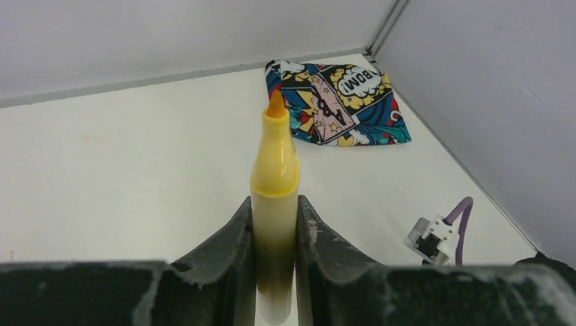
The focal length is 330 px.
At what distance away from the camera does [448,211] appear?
0.623 meters

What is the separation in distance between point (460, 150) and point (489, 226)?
0.723ft

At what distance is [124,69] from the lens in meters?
0.572

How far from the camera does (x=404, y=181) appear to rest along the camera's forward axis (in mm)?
633

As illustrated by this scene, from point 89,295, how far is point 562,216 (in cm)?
84.6

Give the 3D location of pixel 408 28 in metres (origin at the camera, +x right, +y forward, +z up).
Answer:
(0.299, 0.812, 0.336)

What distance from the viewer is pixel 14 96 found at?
0.503 m

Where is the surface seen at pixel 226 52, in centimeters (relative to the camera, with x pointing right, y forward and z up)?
(-12.7, 66.4, 22.7)

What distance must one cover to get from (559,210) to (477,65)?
13.28 inches

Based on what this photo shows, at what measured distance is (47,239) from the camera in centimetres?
39.6

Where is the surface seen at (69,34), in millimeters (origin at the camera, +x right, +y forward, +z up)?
(-327, 474, 192)

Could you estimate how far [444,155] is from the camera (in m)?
0.713

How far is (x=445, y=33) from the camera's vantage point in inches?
29.19

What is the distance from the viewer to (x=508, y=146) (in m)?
0.698

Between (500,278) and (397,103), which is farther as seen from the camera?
(397,103)

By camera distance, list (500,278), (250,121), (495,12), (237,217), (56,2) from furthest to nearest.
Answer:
1. (495,12)
2. (250,121)
3. (56,2)
4. (237,217)
5. (500,278)

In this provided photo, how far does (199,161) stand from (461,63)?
612 mm

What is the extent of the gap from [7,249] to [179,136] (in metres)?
0.267

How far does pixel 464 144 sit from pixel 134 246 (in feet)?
2.396

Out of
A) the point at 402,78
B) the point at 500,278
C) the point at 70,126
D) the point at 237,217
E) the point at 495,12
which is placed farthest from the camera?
the point at 402,78

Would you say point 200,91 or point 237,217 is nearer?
point 237,217

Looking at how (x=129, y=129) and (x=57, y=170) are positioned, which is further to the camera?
(x=129, y=129)

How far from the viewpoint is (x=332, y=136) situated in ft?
2.005
